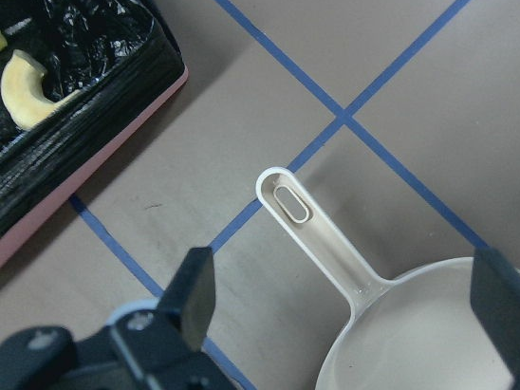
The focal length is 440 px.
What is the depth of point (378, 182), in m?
0.342
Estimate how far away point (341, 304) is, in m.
0.335
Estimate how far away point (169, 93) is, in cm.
34.5
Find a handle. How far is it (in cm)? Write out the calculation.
Location: (283, 195)
Opposite edges: (261, 175), (373, 301)
Apparent size = sqrt((373 - 261)^2 + (301 - 175)^2) = 169 px
Real size ≈ 12.8 cm
Depth = focal length * real size / apparent size = 440 * 12.8 / 169 = 33.3 cm
